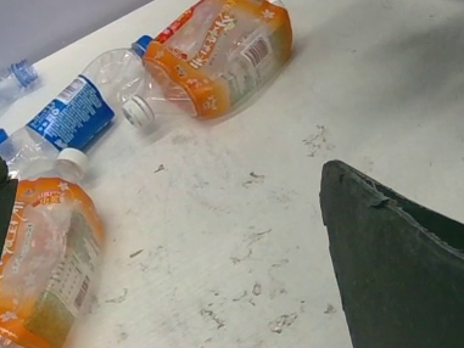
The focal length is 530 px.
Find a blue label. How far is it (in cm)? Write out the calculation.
Location: (74, 117)
Endpoints: (51, 141), (99, 93)
Size in the image = sqrt((99 - 51)^2 + (141 - 93)^2) = 68 px
Actual size ≈ 7.0 cm
Depth = focal length * actual size / size in the image = 530 * 7.0 / 68 = 54.6 cm
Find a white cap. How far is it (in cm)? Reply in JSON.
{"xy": [71, 163], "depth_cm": 50.0}
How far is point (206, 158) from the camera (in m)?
0.51
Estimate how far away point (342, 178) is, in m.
0.13
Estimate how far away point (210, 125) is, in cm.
53.8
